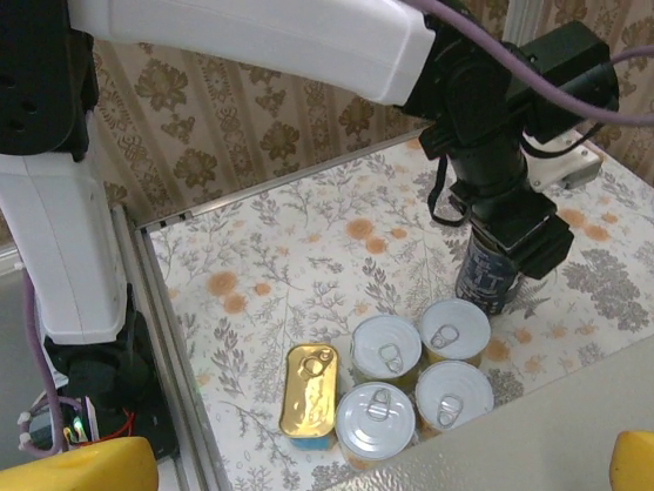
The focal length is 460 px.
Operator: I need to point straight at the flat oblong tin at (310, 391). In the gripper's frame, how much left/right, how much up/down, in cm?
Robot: 6.6 to the left, then 22.0 down
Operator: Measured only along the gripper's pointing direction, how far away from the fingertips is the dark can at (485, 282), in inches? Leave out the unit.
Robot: 14.8
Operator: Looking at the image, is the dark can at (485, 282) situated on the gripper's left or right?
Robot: right
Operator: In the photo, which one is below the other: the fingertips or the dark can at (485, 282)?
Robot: the fingertips
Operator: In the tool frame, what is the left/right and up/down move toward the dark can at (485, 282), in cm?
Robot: 11.7 to the right, then 13.8 down
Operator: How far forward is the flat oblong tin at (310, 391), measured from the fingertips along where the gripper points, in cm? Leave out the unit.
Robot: 29.8
